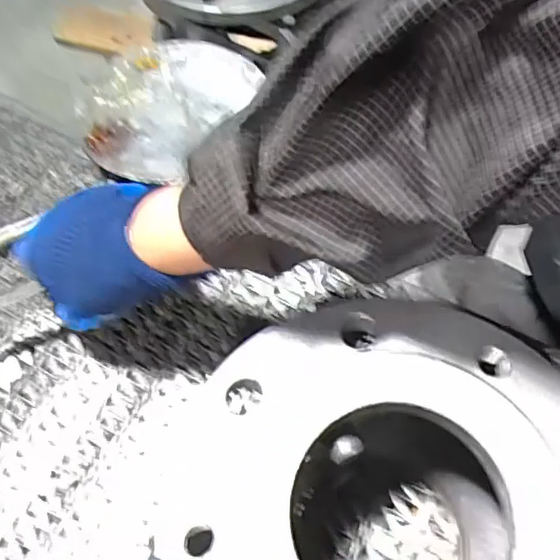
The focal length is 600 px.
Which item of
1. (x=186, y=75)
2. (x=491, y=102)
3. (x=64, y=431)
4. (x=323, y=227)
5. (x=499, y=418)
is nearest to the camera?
(x=491, y=102)

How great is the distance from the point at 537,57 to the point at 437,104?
0.04 meters

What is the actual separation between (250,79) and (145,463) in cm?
33.2

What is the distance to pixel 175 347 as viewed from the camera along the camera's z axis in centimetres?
44.4

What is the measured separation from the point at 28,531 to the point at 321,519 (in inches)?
7.37

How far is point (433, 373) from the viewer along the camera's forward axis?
0.30 meters

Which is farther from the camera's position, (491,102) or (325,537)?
(325,537)

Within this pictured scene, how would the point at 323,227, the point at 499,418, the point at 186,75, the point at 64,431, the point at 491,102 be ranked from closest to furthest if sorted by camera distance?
the point at 491,102
the point at 323,227
the point at 499,418
the point at 64,431
the point at 186,75

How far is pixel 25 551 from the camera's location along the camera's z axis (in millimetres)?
374

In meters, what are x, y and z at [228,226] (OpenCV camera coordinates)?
(-0.022, -0.023, 0.251)

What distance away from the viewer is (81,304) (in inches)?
14.68

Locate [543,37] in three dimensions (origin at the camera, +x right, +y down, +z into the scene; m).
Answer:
(0.079, -0.072, 0.178)

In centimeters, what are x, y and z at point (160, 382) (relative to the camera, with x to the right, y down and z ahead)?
(-8.6, 7.4, 43.0)

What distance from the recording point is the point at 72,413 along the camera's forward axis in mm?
418

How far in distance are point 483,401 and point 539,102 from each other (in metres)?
0.15

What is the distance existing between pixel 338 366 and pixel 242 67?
13.14 inches

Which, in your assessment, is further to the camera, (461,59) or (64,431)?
(64,431)

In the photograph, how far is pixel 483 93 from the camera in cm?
20.5

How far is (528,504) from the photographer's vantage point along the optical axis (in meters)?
0.27

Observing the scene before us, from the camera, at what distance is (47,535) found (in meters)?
0.38

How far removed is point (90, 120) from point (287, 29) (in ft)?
0.73

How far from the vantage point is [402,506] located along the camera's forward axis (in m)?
0.38

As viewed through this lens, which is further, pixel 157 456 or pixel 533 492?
pixel 157 456
